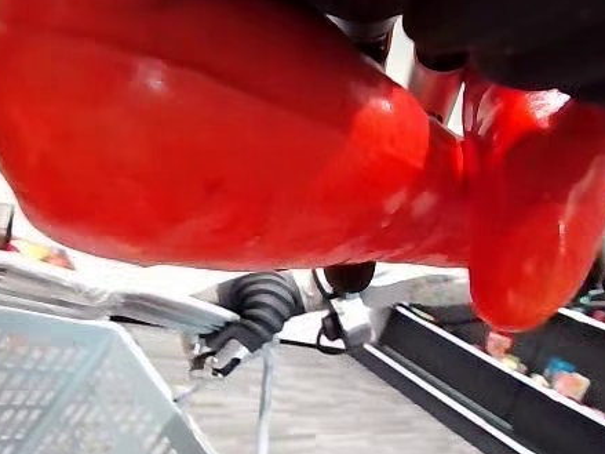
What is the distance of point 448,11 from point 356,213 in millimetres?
39

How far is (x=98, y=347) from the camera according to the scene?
404 mm

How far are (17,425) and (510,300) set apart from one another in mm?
470

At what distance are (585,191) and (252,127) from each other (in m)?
0.08

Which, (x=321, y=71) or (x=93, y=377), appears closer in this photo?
(x=321, y=71)

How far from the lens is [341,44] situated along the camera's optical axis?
74 millimetres

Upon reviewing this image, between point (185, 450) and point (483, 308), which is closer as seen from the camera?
point (483, 308)

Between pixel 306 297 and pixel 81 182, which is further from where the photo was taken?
pixel 306 297

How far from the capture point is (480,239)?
0.10 m

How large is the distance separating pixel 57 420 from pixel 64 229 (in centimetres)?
43.4

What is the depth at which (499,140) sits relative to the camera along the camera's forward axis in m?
0.10

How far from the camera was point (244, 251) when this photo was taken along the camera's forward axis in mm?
79

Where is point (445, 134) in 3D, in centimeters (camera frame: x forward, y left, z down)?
(10.2, -3.5, -2.3)

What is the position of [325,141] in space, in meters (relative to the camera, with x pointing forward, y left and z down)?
(0.076, -0.004, -0.015)

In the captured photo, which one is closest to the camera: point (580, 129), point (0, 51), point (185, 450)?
point (0, 51)

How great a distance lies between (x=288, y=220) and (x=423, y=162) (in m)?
0.03

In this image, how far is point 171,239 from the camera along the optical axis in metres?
0.07

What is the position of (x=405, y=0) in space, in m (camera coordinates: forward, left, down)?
(0.065, -0.016, -0.034)

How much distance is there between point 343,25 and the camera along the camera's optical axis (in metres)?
0.10

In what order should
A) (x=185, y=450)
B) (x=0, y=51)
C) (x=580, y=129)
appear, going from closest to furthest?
1. (x=0, y=51)
2. (x=580, y=129)
3. (x=185, y=450)

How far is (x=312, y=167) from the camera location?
0.252 ft

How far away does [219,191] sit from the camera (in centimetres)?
6.9
